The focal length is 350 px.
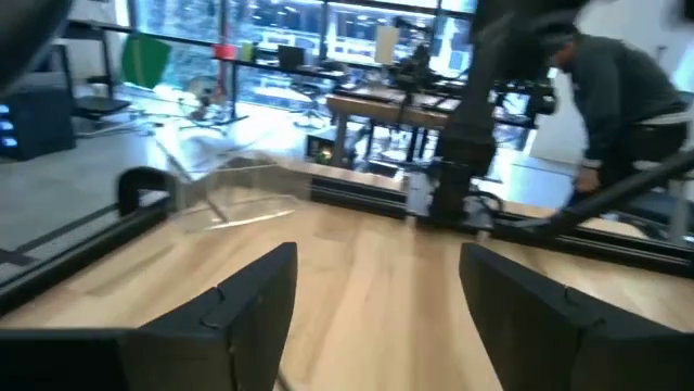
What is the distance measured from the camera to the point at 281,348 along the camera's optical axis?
0.09 m

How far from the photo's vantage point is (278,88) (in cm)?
413.0

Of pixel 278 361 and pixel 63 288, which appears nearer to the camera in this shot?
pixel 278 361

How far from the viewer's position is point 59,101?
107.27 inches

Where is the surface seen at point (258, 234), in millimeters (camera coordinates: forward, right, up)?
(448, -116, -45)

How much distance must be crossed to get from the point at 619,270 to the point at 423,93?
65.35 inches

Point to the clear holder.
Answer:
[234,186]

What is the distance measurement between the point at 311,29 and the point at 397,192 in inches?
154.34

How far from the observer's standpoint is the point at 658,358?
0.152 ft

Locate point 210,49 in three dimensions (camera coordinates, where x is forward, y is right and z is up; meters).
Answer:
(4.155, -1.648, 1.777)

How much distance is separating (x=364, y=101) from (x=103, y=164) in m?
2.24

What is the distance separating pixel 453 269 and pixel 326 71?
359.7 cm

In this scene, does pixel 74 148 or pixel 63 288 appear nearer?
pixel 63 288

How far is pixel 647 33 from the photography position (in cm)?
323.2

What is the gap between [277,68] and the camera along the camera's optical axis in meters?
3.86

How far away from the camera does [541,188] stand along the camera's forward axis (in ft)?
10.80

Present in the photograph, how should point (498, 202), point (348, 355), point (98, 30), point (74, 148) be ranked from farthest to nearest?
point (98, 30) → point (74, 148) → point (498, 202) → point (348, 355)

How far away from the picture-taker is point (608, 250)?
0.50 metres
